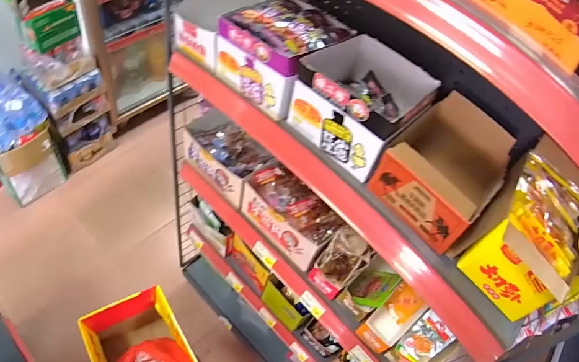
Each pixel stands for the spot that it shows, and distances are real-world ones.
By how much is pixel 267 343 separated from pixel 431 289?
82.4 centimetres

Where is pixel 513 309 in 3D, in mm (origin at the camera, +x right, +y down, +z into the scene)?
(311, 151, 427)

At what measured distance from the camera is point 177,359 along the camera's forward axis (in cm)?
74.6

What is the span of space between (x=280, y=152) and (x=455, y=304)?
1.148 ft

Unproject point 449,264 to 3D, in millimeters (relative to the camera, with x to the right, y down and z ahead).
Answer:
(225, 104, 485)

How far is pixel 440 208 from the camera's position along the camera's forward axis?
1.485 ft

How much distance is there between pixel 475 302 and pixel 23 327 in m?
1.470

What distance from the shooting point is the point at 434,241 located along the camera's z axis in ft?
1.586

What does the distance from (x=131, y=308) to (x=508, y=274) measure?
0.742 meters

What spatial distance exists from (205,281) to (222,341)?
0.774ft

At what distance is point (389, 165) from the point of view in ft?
1.575

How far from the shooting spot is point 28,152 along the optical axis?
4.397 feet

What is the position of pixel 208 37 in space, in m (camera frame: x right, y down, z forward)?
(-0.123, -0.241, 0.594)

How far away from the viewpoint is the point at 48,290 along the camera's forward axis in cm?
120.2

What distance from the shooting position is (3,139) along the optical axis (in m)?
1.208

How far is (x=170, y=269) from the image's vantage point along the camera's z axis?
139.1 cm

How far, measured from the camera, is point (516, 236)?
38.7 cm
